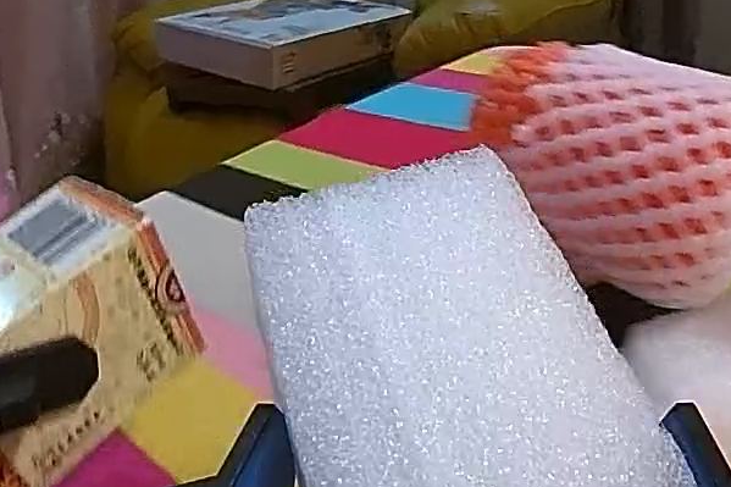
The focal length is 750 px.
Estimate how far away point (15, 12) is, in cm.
122.2
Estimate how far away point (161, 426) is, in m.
0.249
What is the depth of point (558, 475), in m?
0.102
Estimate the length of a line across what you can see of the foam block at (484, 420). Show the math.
Actual size ≈ 5.3 cm
Edges: (299, 470), (637, 380)
Size in the image = √((637 − 299)² + (470 − 380)²) = 350 px
